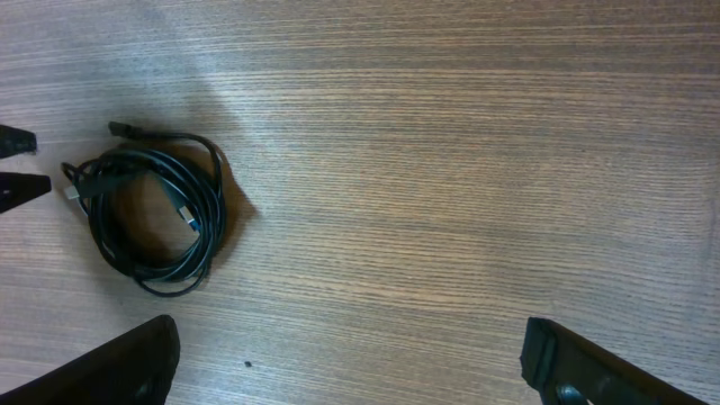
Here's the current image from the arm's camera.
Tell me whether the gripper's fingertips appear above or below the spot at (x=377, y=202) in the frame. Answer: below
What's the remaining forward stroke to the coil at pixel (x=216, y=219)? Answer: 145mm
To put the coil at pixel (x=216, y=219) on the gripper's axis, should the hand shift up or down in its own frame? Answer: down
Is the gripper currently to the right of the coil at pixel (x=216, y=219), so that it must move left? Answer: yep
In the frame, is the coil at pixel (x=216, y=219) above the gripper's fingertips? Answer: yep
